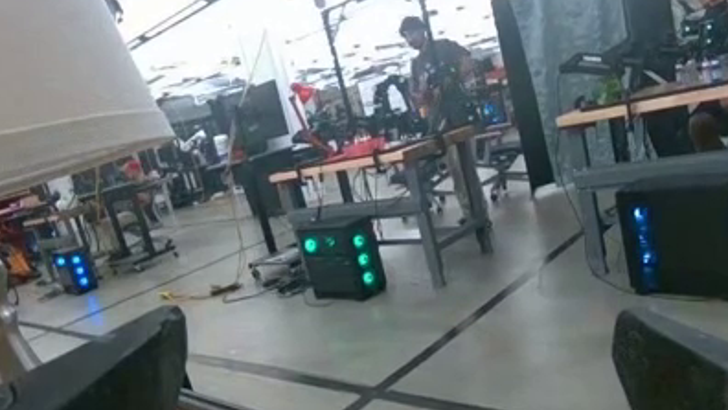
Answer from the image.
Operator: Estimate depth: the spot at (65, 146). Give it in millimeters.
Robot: It's about 240 mm away.
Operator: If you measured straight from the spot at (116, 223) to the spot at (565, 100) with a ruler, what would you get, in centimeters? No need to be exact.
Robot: Looks like 430 cm.
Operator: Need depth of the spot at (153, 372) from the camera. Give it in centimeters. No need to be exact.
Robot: 9 cm from the camera.
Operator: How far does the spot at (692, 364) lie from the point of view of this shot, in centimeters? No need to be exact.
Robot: The spot at (692, 364) sits about 9 cm away.
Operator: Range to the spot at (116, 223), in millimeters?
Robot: About 5743 mm from the camera.
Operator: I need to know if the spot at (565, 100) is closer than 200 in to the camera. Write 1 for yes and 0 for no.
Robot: 1
